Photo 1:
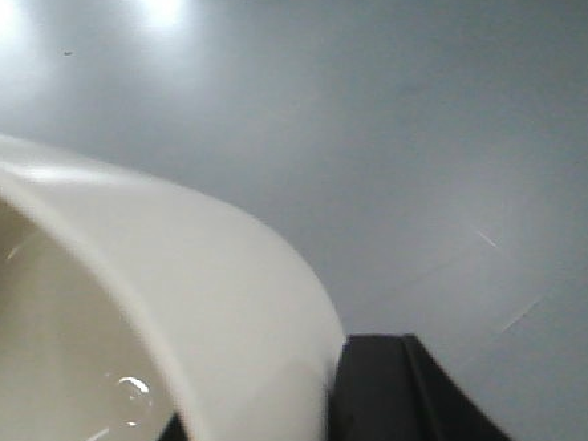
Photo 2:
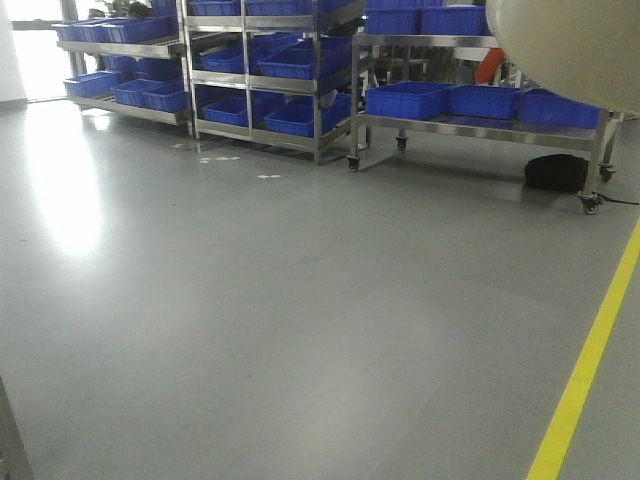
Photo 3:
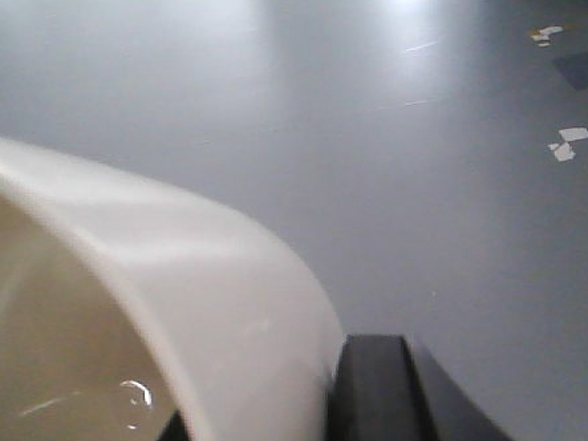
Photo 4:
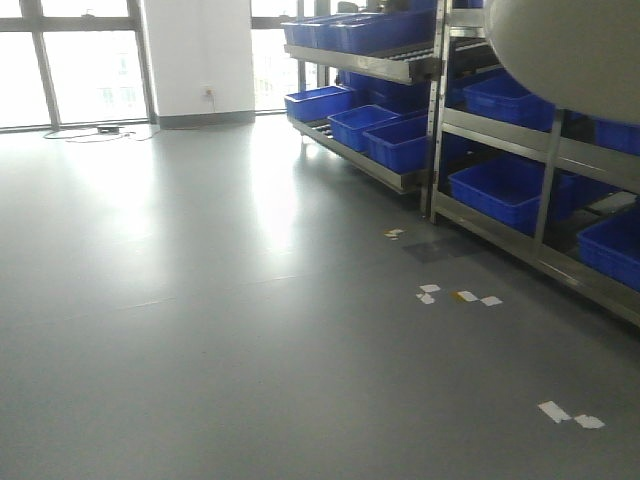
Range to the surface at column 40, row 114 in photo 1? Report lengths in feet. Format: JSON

{"result_ft": 7.1}

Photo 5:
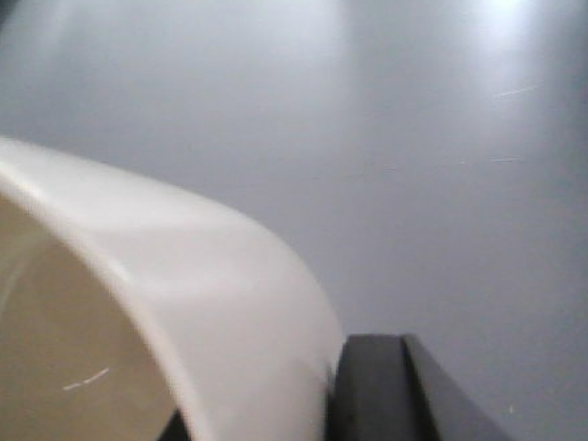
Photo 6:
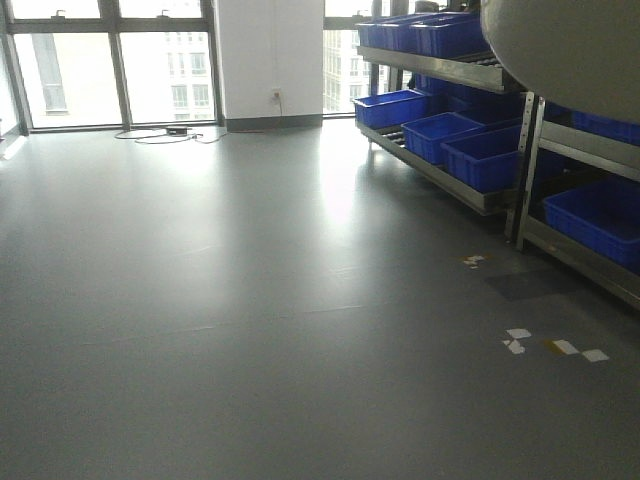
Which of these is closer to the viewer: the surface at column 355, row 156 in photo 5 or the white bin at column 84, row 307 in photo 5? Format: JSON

{"result": "white bin at column 84, row 307 in photo 5"}

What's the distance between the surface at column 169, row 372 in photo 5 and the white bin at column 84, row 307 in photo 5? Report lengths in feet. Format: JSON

{"result_ft": 0.3}

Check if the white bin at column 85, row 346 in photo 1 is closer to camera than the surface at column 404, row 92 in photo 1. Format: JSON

{"result": true}

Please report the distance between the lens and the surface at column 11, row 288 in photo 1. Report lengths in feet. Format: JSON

{"result_ft": 0.5}

